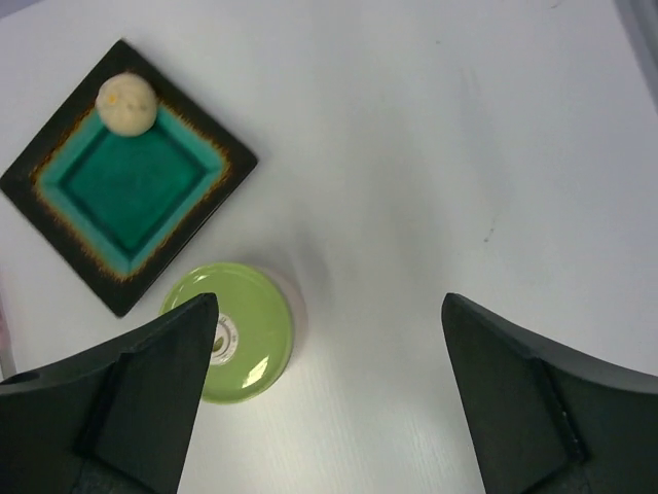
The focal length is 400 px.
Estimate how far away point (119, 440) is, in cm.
8.3
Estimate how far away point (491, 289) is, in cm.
36.6
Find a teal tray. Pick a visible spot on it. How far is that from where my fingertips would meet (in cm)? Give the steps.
Where the fingertips would meet: pixel (328, 304), depth ≈ 14.9 cm
Teal tray: pixel (115, 201), depth ≈ 41.5 cm
Forward = object depth − fingertip depth = 41.5 − 14.9 = 26.6 cm
Right of the fingertips ≈ -22.4 cm
Down from the fingertips ≈ -7.1 cm
Total distance = √(forward² + right² + down²) = √(26.6² + (-22.4)² + (-7.1)²) = 35.5 cm
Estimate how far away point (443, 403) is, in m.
0.365
